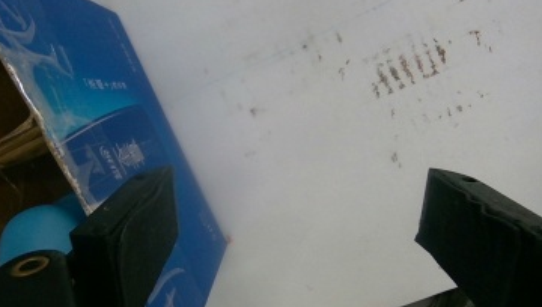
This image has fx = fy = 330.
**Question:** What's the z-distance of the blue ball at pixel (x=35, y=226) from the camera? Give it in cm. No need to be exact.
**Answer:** 16 centimeters

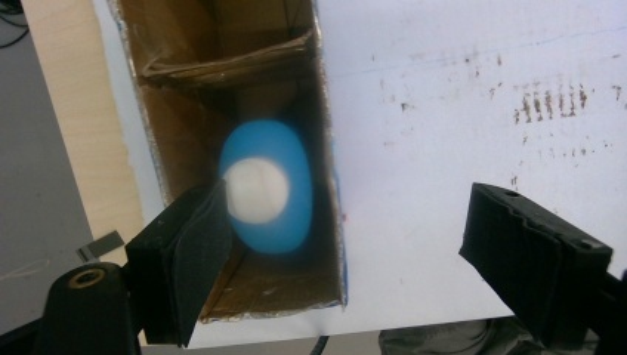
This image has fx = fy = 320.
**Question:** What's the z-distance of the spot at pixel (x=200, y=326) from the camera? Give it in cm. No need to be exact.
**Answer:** 39 centimeters

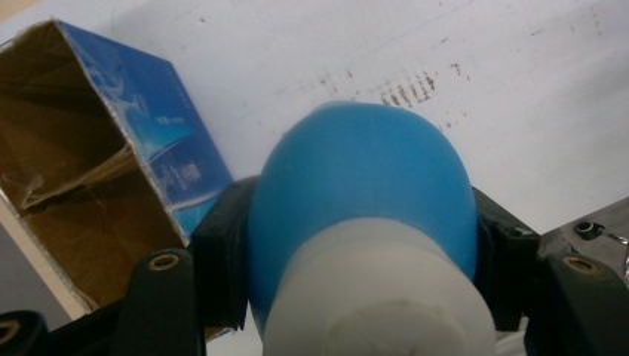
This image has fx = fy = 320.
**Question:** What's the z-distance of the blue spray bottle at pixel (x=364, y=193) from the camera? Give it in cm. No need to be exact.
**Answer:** 8 centimeters

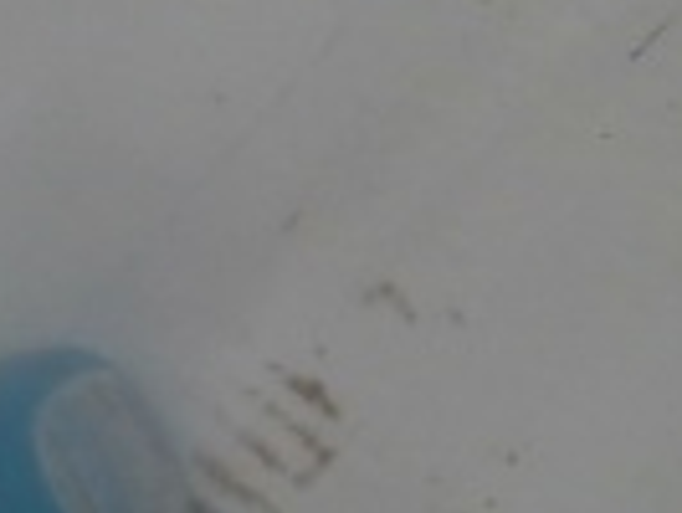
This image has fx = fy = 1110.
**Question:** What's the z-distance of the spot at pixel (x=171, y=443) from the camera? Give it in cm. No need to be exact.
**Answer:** 30 centimeters

